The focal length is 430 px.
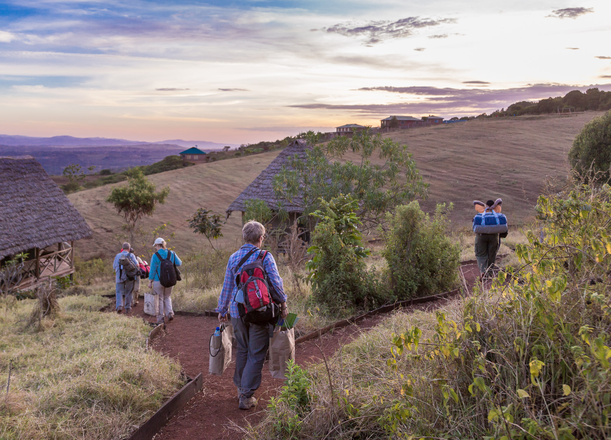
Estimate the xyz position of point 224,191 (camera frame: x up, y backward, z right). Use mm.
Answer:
(2361, -35938, -6713)

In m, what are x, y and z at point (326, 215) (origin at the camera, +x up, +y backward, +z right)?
(0.08, -7.29, 0.35)

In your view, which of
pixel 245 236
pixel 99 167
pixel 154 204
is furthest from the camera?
pixel 99 167

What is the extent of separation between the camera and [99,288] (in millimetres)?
14148

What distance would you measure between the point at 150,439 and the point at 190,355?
7.34ft

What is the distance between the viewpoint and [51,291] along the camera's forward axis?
7770 millimetres

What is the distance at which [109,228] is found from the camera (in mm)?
27547

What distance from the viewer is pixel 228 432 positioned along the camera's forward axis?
12.6 ft

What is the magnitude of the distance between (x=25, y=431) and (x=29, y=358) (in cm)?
269

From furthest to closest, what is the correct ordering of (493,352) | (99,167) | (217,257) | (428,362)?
(99,167)
(217,257)
(428,362)
(493,352)

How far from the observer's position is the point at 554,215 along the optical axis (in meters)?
3.41

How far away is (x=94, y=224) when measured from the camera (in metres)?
27.9

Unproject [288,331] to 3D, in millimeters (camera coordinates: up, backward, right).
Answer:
(-1104, -4297, -173)

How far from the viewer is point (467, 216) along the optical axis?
84.2 feet

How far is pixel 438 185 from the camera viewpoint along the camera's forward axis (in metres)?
32.6

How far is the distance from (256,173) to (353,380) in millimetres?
37559

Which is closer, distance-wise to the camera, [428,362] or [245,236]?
[428,362]

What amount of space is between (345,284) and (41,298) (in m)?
5.25

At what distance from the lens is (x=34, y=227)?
15.3 metres

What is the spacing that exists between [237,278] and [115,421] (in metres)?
1.59

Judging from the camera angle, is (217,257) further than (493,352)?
Yes

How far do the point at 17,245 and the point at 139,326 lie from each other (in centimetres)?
967

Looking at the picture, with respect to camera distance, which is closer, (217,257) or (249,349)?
(249,349)
